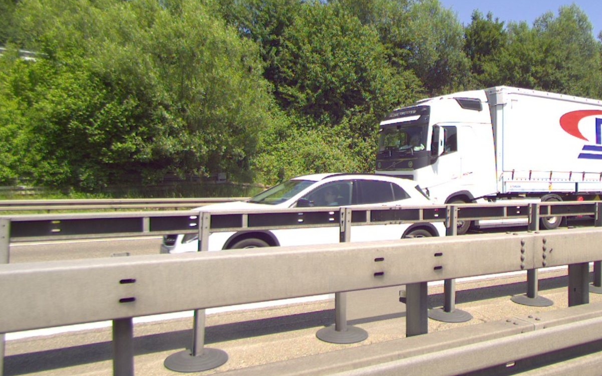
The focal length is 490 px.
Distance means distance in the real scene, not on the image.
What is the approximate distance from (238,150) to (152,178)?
3772mm

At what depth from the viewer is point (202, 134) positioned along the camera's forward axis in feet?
77.8

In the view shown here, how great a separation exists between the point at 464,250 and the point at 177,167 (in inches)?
695

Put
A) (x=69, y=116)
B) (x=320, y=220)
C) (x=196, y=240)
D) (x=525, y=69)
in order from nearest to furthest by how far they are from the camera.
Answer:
(x=196, y=240) < (x=320, y=220) < (x=69, y=116) < (x=525, y=69)

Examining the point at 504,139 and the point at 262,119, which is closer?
the point at 504,139

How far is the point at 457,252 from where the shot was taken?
18.2 feet

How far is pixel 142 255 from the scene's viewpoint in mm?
9438

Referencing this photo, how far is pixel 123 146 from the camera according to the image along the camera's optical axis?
2053 cm

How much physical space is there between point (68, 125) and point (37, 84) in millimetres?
3062

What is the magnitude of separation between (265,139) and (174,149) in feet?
19.8

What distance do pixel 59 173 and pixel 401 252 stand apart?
61.2 feet

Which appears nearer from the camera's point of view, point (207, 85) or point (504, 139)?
point (504, 139)

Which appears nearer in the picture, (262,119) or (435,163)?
(435,163)

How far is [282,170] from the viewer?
26.6m

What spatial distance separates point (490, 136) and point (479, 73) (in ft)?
86.4

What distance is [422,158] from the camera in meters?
14.5

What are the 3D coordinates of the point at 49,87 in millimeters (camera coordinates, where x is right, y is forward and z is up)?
(-10334, 21696, 4026)

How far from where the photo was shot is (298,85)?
30.4 meters

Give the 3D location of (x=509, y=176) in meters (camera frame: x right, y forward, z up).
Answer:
(6.13, 13.90, 0.32)

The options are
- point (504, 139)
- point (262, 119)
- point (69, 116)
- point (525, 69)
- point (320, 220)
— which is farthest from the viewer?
point (525, 69)

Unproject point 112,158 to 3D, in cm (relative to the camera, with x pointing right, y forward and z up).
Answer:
(-741, 2054, 115)

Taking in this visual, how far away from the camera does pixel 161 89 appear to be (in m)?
20.4

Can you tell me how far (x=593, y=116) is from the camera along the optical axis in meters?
15.5
